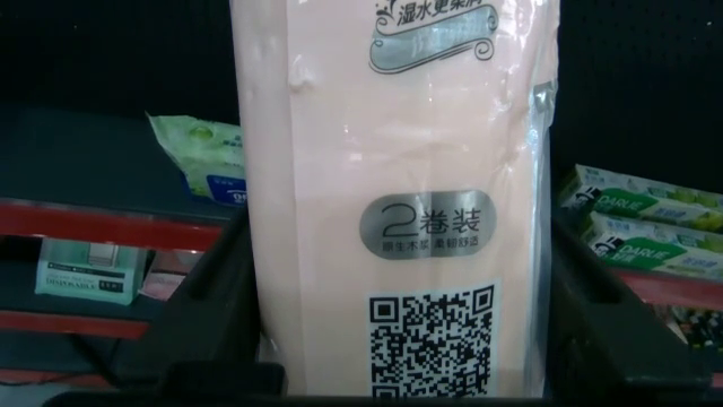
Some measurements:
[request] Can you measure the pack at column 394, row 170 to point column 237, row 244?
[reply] 48 mm
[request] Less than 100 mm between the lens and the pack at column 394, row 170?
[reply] Yes
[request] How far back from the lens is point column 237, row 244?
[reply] 95 mm
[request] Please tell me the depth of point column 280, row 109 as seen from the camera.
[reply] 73 mm
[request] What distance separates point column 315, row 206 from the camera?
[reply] 76 mm
